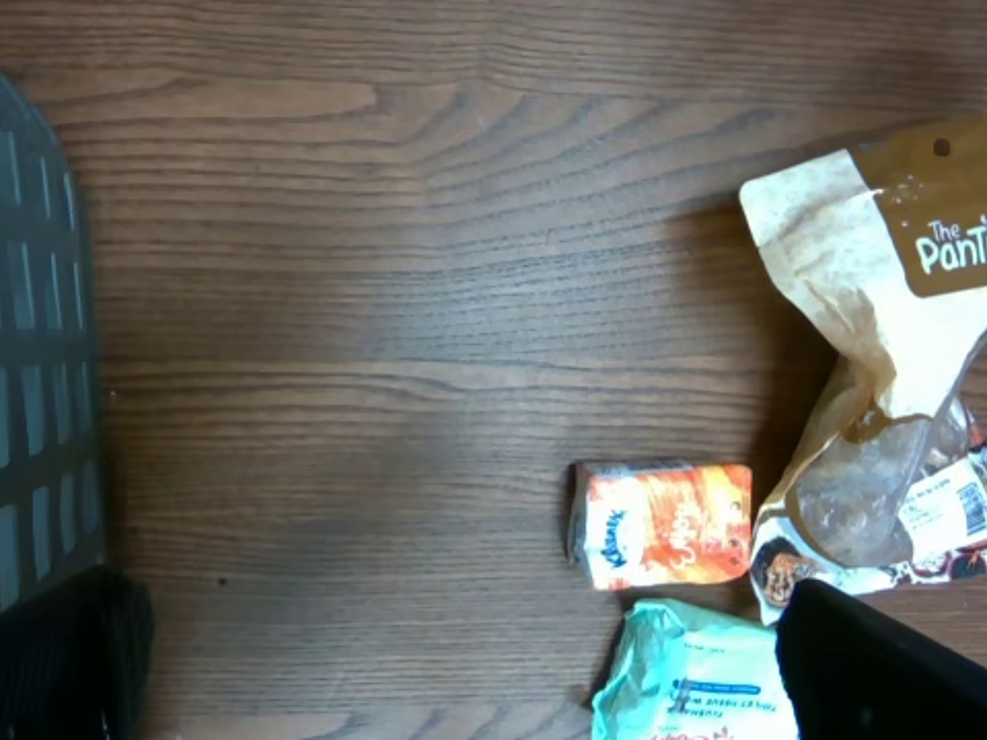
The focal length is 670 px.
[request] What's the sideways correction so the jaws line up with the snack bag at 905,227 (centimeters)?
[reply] My estimate is 16.7 centimeters to the right.
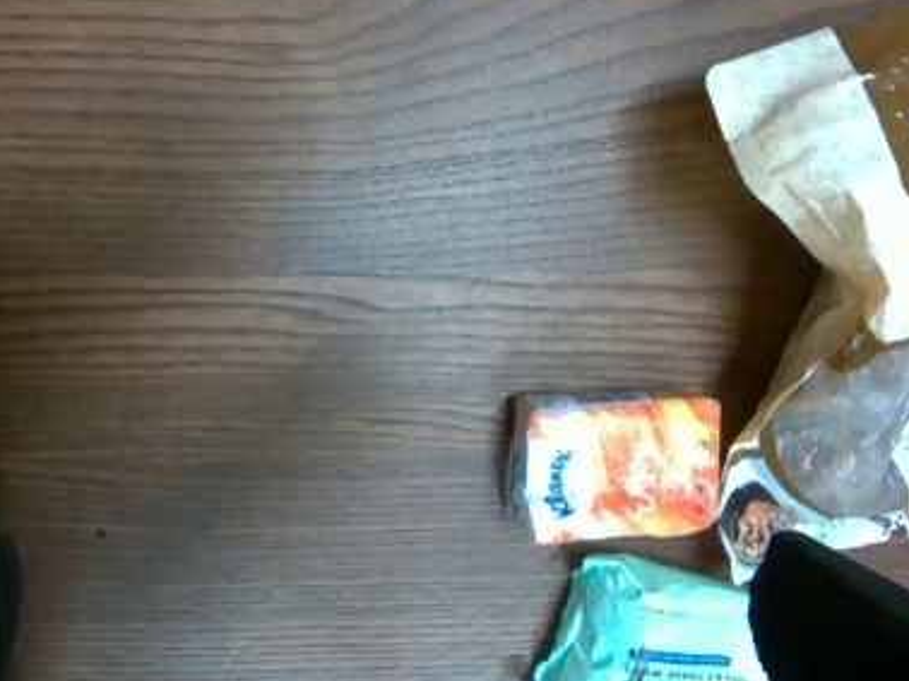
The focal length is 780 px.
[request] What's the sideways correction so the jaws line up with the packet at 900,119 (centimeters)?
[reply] My estimate is 16.7 centimeters to the right.
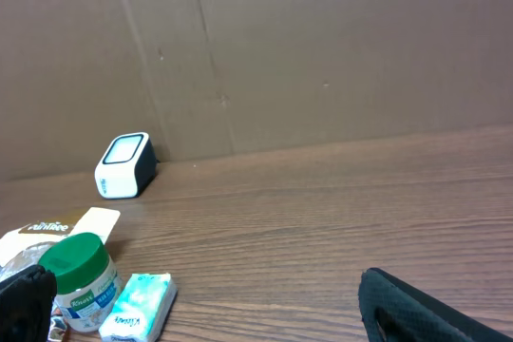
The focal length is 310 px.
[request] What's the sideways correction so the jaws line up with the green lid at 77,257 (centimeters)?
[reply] My estimate is 13.5 centimeters to the left.
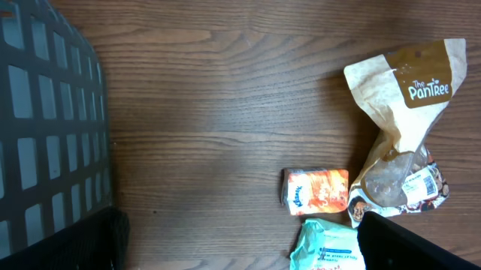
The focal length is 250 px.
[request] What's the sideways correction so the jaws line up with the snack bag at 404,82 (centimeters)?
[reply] My estimate is 16.7 centimeters to the right.
